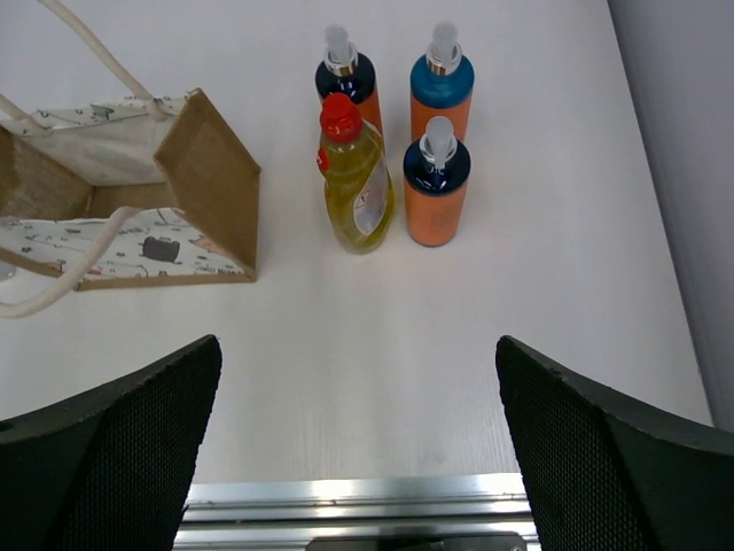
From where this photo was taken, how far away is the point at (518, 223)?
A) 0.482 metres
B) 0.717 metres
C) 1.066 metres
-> A) 0.482 metres
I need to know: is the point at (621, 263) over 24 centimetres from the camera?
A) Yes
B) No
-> A) Yes
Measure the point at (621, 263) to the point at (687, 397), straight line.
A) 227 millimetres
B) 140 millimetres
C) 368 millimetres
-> B) 140 millimetres
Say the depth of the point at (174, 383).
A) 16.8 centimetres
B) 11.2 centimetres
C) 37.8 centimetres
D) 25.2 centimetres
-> B) 11.2 centimetres
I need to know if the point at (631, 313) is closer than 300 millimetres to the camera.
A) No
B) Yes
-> A) No
